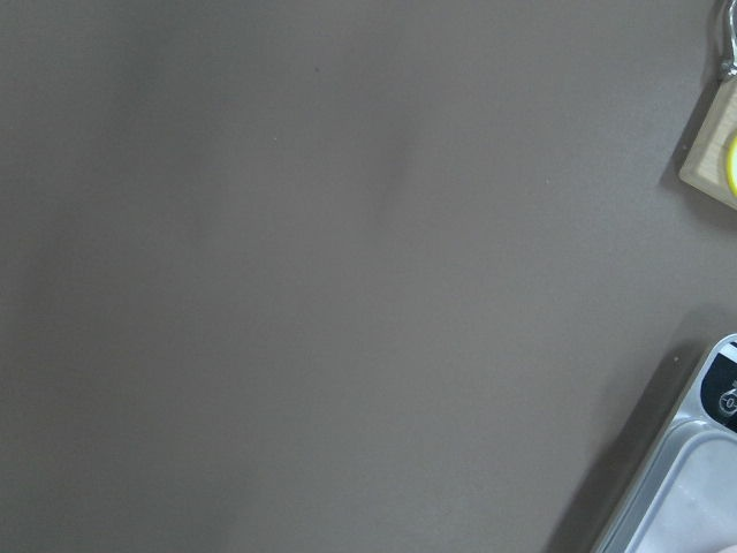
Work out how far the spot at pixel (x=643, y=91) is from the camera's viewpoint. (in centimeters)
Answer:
30.4
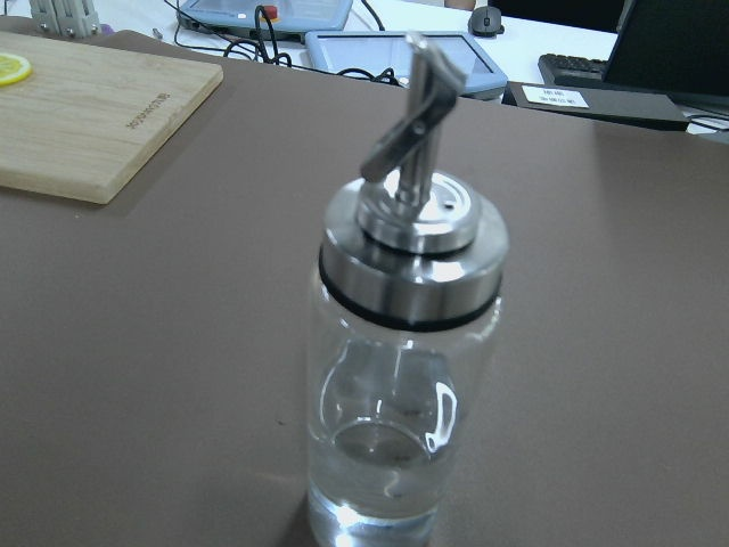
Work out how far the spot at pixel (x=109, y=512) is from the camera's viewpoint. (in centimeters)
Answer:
23.7
